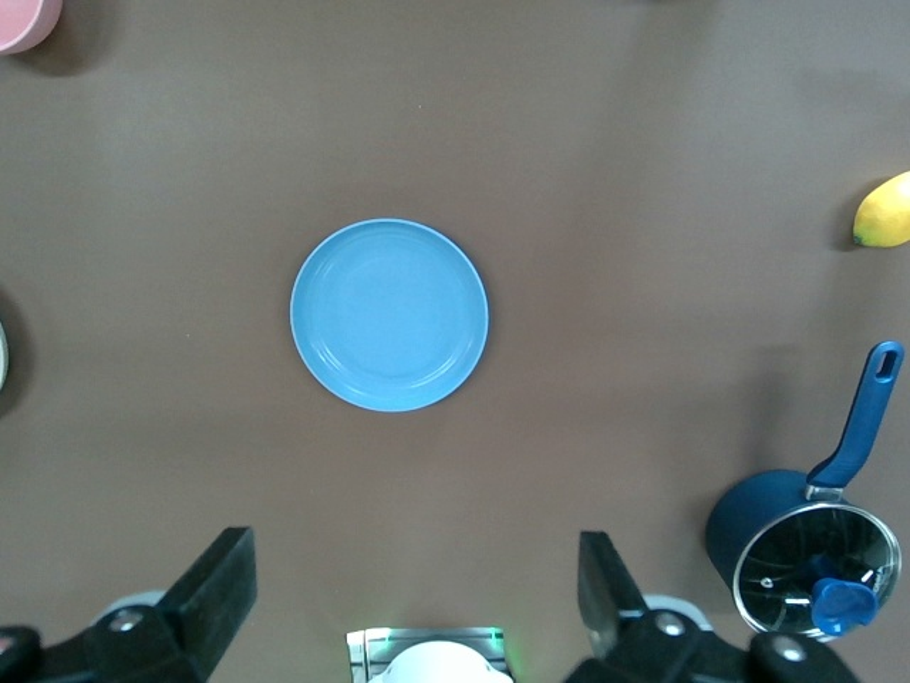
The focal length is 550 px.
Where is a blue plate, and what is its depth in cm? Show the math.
Pixel: (390, 313)
Endpoints: (290, 314), (486, 314)
Span in pixels = 486 - 290 = 196 px
Actual span ≈ 19.9 cm
Depth = focal length × actual span / span in pixels = 550 × 19.9 / 196 = 55.8 cm
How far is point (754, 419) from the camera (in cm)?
60.9
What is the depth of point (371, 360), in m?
0.580
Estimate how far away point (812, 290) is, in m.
0.571
